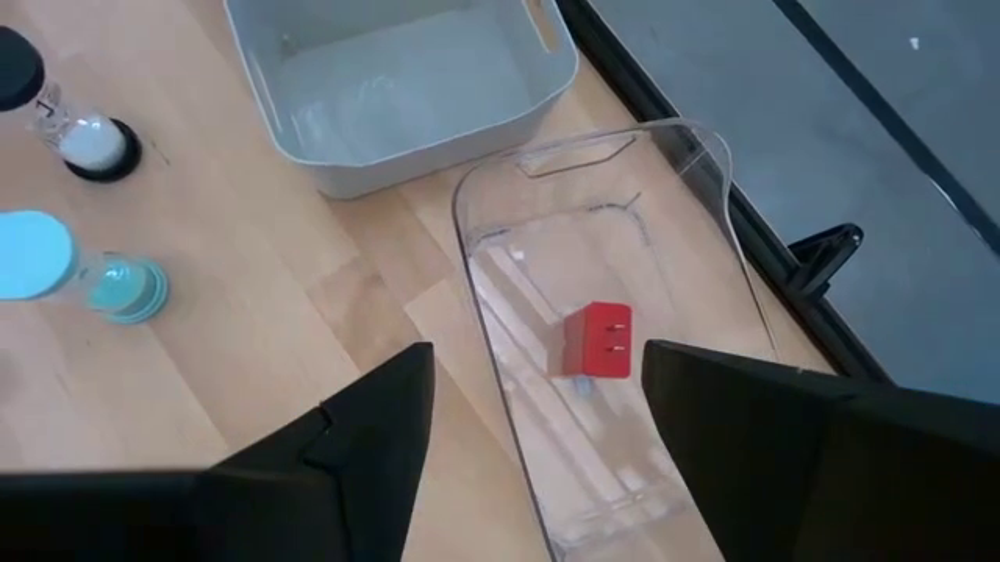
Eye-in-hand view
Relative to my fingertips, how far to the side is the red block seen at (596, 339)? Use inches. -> Best guess: 1.9in to the right.
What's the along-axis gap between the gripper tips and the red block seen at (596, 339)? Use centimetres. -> I'd say 18.6cm.
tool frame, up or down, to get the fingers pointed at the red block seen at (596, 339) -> Move the gripper down.
